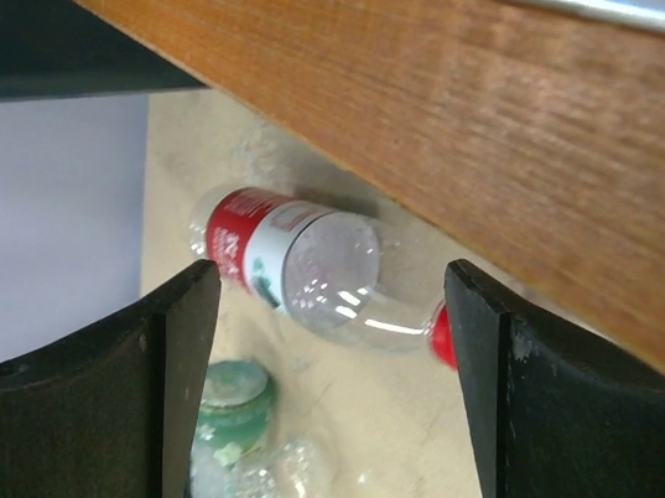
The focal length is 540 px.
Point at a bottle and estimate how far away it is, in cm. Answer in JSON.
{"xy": [294, 249], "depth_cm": 26.3}
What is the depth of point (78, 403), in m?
0.068
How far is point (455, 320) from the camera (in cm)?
13.5
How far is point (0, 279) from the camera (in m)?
0.609
